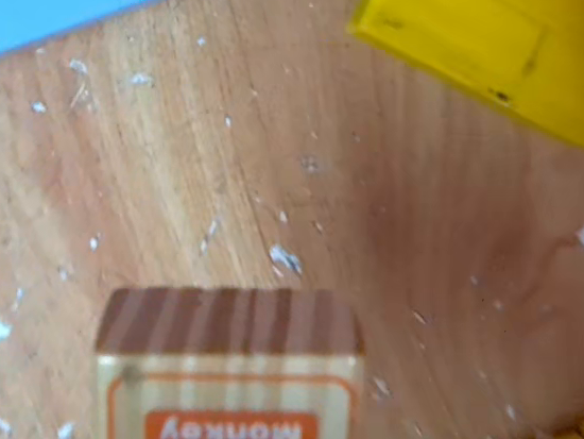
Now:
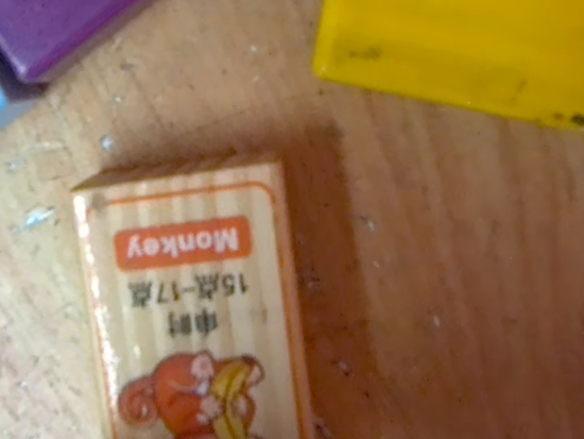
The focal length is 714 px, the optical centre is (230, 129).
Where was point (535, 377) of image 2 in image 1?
[434, 258]
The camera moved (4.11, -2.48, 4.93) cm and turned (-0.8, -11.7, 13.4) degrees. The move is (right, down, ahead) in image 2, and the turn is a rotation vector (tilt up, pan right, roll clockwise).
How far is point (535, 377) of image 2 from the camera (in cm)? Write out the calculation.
Match in image 1: (434, 258)
Lens distortion: small, but non-square pixels can throw off triangulation
Depth by eye ≈ 10.9 cm
